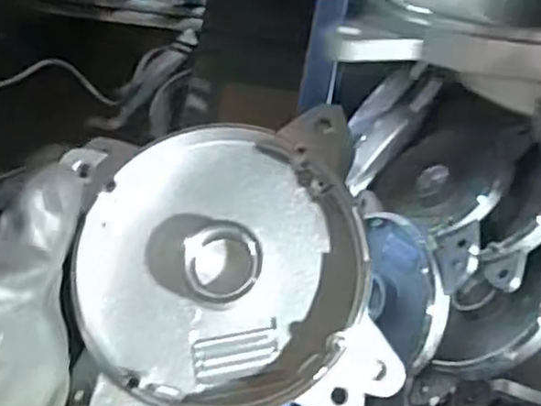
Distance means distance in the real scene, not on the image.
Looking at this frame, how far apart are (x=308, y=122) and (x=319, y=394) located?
0.448ft

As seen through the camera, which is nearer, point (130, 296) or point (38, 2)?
point (130, 296)

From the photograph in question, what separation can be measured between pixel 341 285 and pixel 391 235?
0.866 ft

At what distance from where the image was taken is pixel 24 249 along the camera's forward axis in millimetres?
262

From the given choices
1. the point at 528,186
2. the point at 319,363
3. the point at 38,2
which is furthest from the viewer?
the point at 38,2

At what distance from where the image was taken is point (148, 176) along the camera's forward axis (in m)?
0.344

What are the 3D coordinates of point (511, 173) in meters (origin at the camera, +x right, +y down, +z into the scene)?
(0.205, -0.025, 0.579)

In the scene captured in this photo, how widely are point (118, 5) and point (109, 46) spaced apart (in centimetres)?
8.0

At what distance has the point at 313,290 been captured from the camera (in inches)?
13.04

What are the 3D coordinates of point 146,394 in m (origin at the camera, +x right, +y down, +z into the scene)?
(-0.057, 0.088, 0.317)

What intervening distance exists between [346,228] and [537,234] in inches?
9.99

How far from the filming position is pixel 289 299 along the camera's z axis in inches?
13.06

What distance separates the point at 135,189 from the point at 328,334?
117 millimetres

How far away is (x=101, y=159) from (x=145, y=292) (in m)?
0.074

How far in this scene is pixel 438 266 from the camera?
52.3 cm

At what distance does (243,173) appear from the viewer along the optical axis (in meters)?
0.354

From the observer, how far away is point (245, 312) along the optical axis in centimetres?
33.2

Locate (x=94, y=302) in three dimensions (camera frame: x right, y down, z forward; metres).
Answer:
(-0.083, 0.047, 0.328)

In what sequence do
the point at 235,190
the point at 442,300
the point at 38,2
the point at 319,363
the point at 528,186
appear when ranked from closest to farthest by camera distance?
1. the point at 319,363
2. the point at 235,190
3. the point at 442,300
4. the point at 528,186
5. the point at 38,2

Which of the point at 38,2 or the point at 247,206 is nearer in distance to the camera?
the point at 247,206

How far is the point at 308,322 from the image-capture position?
327 mm

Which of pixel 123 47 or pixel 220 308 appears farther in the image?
pixel 123 47

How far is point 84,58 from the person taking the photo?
1356 millimetres
